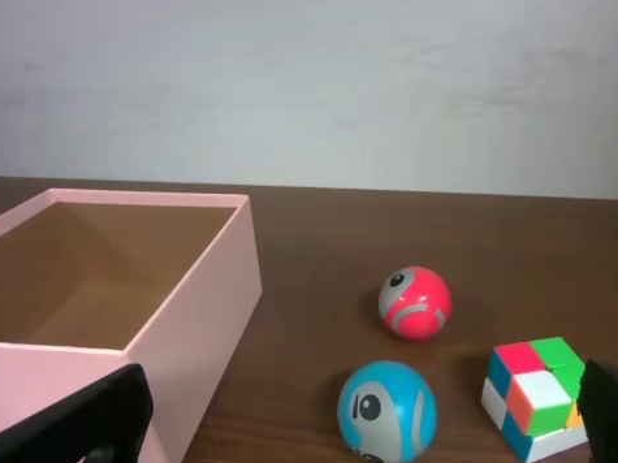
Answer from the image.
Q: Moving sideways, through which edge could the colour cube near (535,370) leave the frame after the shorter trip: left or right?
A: Right.
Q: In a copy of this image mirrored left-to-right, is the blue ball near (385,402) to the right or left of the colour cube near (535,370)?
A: Right.
